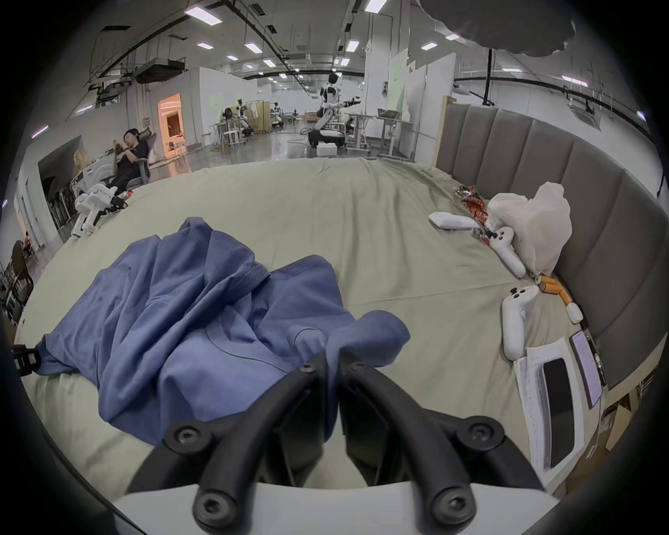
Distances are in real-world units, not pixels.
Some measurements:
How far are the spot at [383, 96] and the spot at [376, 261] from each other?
5.710 m
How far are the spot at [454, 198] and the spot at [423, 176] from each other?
0.168 m
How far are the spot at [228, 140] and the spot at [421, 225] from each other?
5.765 m
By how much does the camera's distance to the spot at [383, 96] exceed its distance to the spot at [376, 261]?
3.436 m
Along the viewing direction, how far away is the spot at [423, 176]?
0.612 m
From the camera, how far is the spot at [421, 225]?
0.381 m
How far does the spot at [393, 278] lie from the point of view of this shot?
0.271 m
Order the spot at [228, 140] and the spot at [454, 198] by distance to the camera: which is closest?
The spot at [454, 198]
